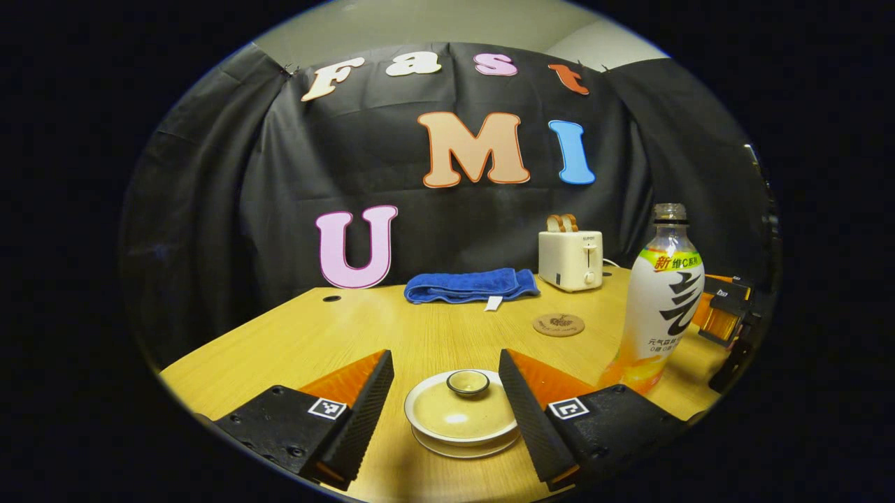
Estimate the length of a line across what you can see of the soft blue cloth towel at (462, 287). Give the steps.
True span ≈ 32.4 cm
Edges: (405, 291), (534, 282)
Span in the image = √((534 - 405)² + (291 - 282)²) = 129 px
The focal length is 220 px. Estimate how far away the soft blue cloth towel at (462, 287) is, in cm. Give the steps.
Distance from the camera = focal length × true span / span in the image = 220 × 32.4 / 129 = 55.3 cm
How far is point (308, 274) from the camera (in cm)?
66.5
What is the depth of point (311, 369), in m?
0.21
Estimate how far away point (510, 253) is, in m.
0.68
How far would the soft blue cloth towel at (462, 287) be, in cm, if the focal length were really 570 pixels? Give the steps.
Distance from the camera = focal length × true span / span in the image = 570 × 32.4 / 129 = 143.2 cm
